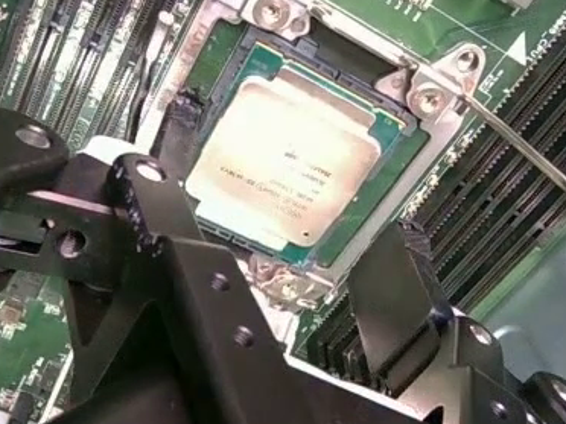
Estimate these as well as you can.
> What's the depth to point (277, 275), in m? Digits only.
0.185
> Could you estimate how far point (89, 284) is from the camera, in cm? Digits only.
10.4
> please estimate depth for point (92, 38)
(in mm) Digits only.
147
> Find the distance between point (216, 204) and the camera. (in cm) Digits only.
16.8
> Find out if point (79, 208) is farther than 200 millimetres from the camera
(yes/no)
no
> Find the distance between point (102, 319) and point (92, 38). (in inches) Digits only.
3.0
